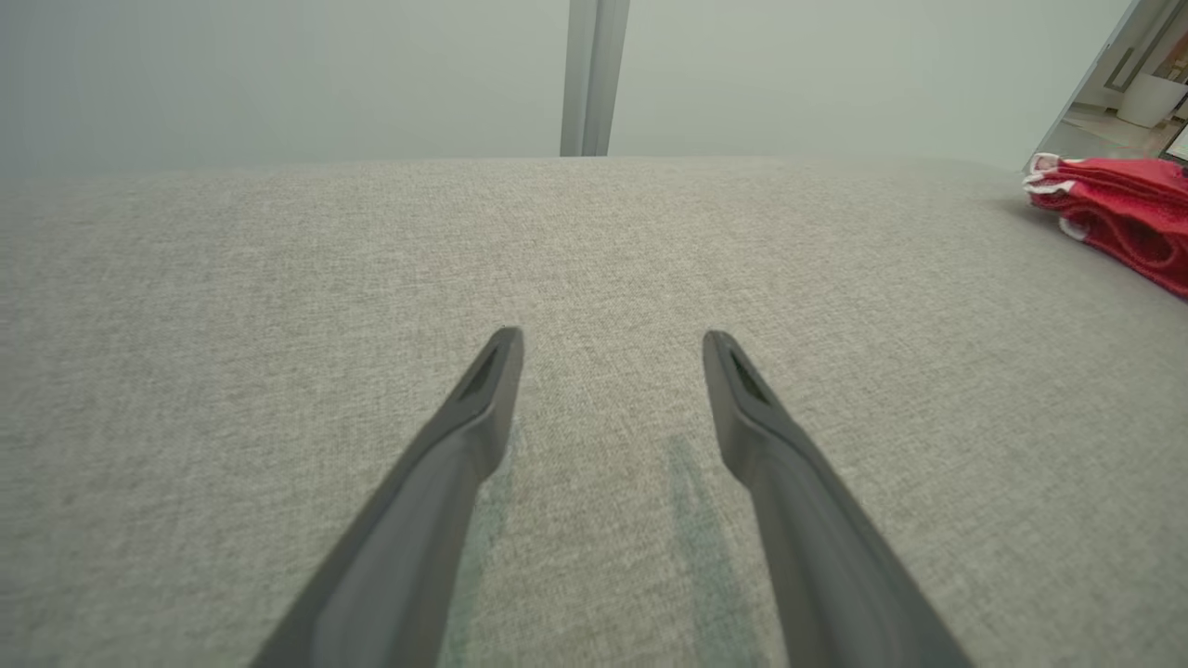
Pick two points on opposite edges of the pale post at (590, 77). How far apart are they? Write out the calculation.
Real size: about 7.0 cm
Edges: (565, 76), (618, 80)
Apparent size = sqrt((618 - 565)^2 + (80 - 76)^2) = 53 px
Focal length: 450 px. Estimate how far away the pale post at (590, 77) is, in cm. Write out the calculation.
Distance = focal length * real size / apparent size = 450 * 7.0 / 53 = 59.4 cm
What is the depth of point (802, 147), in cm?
75.5
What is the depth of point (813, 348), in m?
0.16
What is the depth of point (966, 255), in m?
0.24
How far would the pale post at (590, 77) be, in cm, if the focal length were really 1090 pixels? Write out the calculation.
Distance = focal length * real size / apparent size = 1090 * 7.0 / 53 = 144.0 cm
